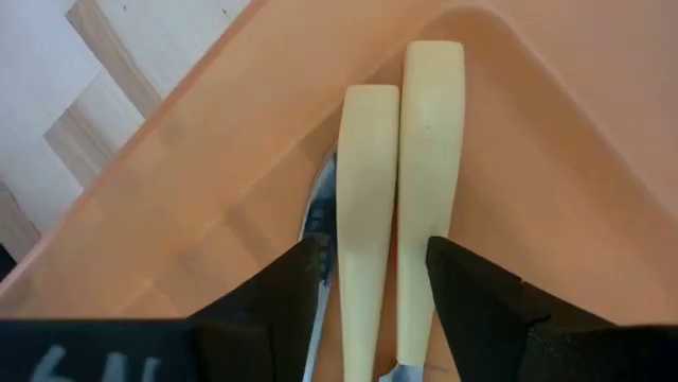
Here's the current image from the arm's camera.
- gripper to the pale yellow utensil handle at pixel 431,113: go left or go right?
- Right
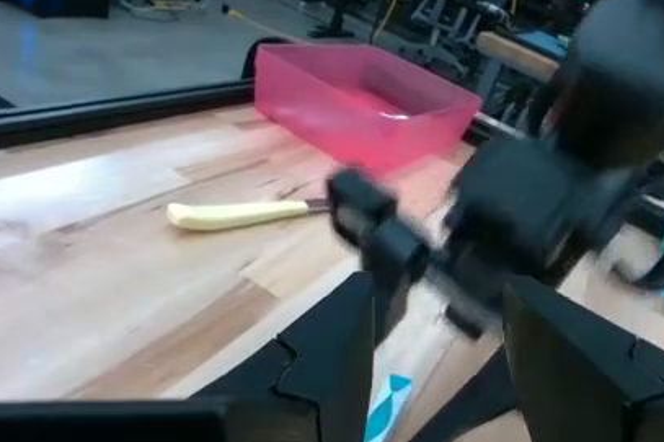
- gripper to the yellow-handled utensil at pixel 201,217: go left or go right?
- Left
